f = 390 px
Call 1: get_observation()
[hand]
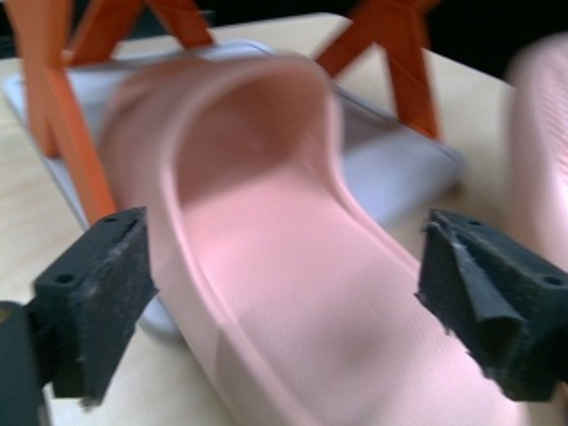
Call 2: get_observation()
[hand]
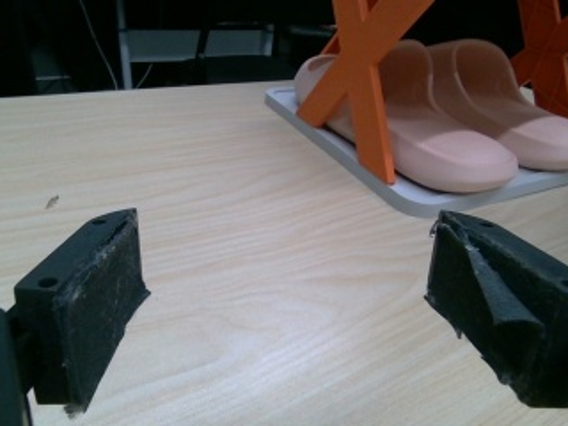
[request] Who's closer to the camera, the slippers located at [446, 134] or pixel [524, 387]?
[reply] pixel [524, 387]
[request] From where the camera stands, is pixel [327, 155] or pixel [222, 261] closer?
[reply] pixel [222, 261]
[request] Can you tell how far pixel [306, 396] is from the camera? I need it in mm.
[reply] 165
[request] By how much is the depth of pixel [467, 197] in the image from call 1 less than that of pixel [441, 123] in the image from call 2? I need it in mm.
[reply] 70
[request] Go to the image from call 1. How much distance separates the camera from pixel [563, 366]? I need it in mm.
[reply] 72
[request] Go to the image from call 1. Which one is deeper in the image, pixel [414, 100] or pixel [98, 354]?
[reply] pixel [414, 100]
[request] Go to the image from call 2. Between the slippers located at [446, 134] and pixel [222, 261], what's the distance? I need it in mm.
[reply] 207
